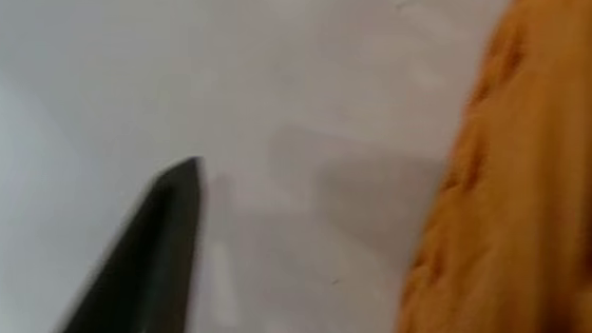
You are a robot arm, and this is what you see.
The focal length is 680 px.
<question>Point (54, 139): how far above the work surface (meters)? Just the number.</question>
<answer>0.000</answer>
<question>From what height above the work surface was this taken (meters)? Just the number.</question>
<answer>0.138</answer>
